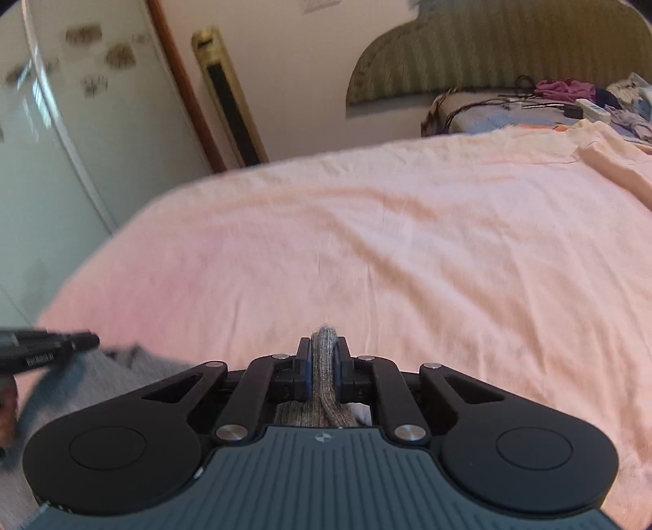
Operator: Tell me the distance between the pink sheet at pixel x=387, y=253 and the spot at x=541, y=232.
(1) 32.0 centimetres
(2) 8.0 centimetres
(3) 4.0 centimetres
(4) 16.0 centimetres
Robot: 4
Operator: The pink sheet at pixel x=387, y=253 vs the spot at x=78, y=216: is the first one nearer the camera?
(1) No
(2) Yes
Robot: 2
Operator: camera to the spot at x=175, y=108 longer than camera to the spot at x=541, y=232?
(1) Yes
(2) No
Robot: 1
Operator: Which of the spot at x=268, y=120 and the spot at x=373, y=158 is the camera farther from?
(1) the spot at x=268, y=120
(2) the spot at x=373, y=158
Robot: 1
